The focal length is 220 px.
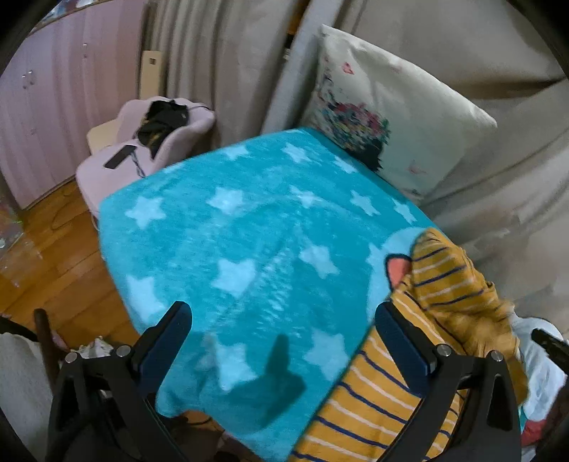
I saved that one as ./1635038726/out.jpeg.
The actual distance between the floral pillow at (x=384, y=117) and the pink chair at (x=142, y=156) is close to 0.847 m.
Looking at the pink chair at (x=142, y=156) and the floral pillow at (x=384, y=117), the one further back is the pink chair.
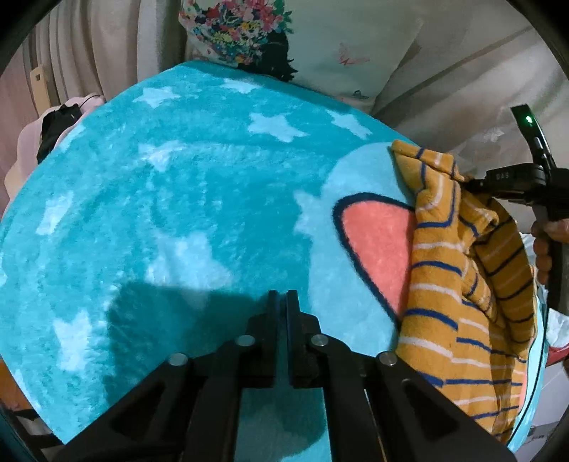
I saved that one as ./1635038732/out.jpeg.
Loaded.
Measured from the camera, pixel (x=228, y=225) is 0.142 m away.
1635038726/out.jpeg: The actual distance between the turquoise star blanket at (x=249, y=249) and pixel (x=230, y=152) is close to 0.181 m.
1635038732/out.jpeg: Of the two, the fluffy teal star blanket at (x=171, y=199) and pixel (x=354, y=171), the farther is pixel (x=354, y=171).
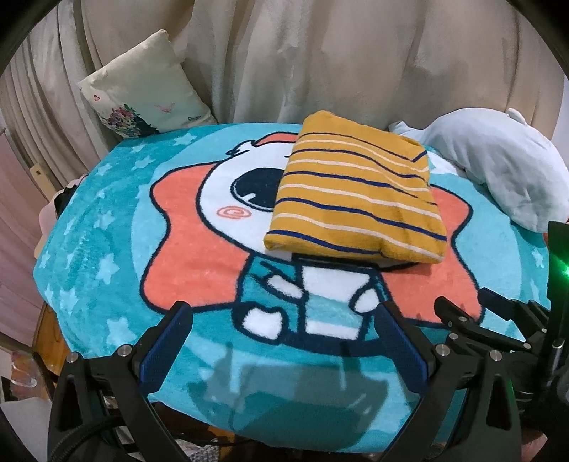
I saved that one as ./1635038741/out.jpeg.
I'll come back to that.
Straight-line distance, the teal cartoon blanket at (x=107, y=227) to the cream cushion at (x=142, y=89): 0.292 m.
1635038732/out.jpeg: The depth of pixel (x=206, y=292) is 0.119 m.
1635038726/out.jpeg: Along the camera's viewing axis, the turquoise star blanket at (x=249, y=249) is 0.250 m out.
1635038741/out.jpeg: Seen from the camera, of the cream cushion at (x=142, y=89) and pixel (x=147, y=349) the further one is the cream cushion at (x=142, y=89).
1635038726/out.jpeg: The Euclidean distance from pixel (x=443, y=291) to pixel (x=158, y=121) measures 1.029 m.
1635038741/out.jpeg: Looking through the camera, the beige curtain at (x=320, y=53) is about 0.301 m away.
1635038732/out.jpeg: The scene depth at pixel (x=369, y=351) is 0.125 m.
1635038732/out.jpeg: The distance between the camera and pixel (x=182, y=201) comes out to 0.140 m.
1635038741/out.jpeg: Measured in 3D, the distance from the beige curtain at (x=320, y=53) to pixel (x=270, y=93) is 0.147 m.
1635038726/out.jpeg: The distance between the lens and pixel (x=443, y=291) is 0.249 m.
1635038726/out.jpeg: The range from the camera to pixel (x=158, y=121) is 0.692 m.
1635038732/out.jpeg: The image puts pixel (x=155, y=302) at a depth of 0.108 m.
